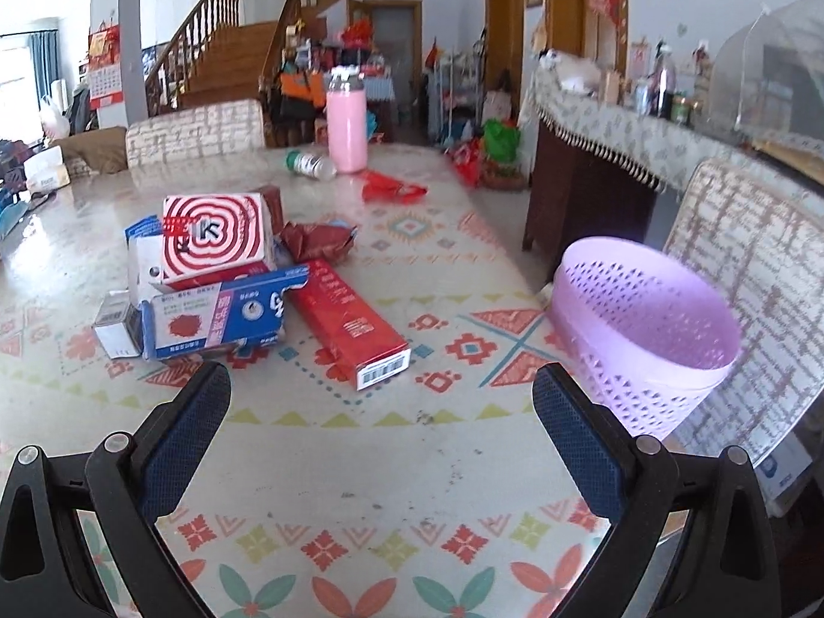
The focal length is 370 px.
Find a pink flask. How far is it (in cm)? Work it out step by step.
Location: (346, 122)
Endpoints: (326, 120), (366, 118)
Size in the image = sqrt((366 - 326)**2 + (120 - 118)**2) = 40 px
True size ~ 6.7 cm
Distance from the camera = focal length * true size / size in the image = 370 * 6.7 / 40 = 62.0 cm
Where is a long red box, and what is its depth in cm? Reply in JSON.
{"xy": [354, 324], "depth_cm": 25.0}
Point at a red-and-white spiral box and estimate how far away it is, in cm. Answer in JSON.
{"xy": [214, 234], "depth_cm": 23.7}
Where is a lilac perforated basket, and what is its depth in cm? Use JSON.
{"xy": [643, 324], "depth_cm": 36.7}
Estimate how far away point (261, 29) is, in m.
3.730
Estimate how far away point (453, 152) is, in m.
2.898
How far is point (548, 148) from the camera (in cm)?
153.0
